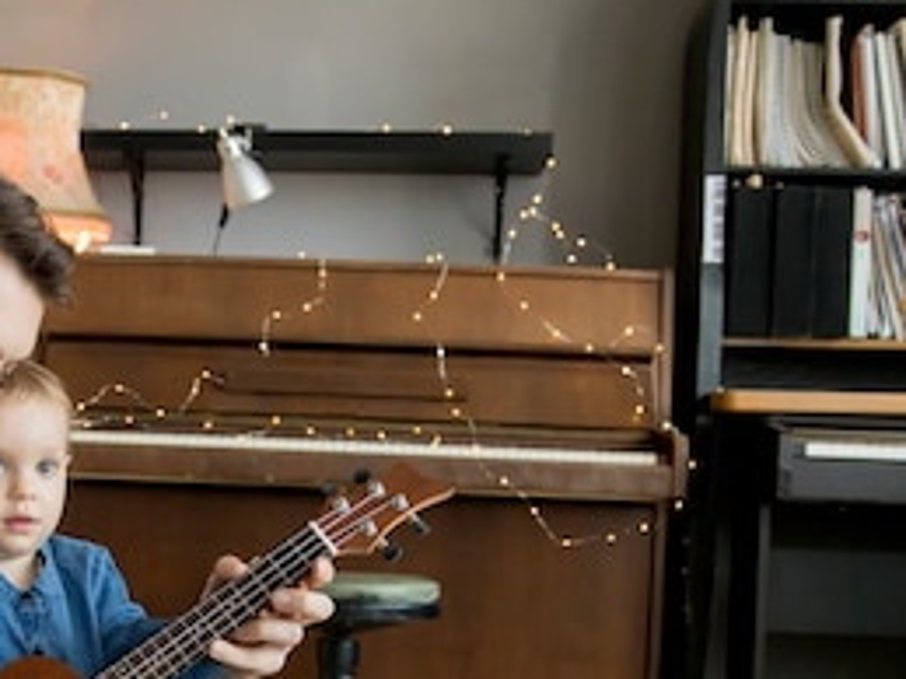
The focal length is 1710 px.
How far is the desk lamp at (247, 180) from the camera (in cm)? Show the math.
Edge pixels: (221, 129), (217, 250)
Physical size ≈ 27.1 cm
Apparent size = sqrt((221 - 217)^2 + (250 - 129)^2) = 121 px
Depth = focal length * physical size / apparent size = 1710 * 27.1 / 121 = 383.0 cm
